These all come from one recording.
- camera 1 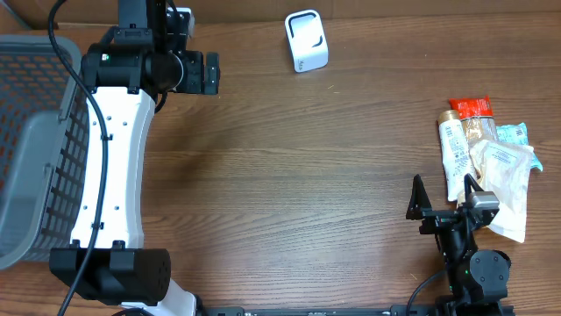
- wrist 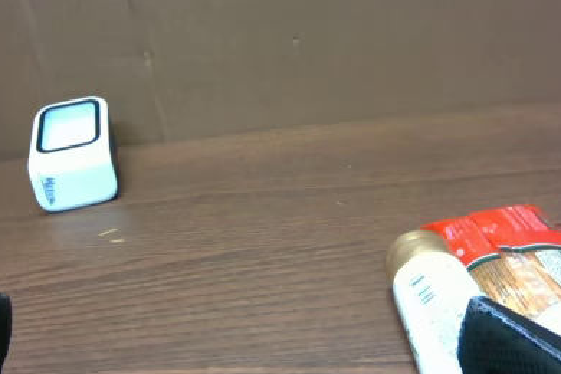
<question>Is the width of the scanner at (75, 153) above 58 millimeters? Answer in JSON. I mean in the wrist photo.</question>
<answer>{"answer": true}</answer>
